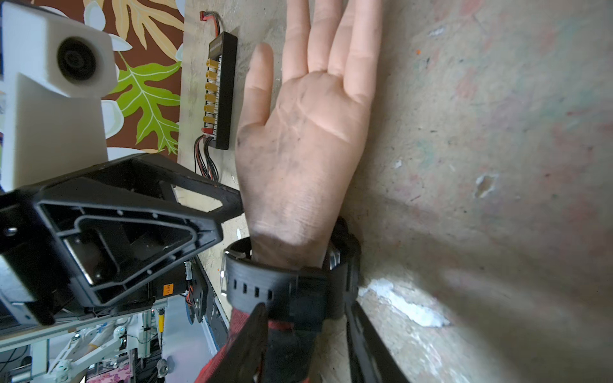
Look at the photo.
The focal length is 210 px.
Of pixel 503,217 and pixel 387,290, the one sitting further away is pixel 387,290.
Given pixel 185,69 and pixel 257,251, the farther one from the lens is pixel 185,69.
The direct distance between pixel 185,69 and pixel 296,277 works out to 0.602 metres.
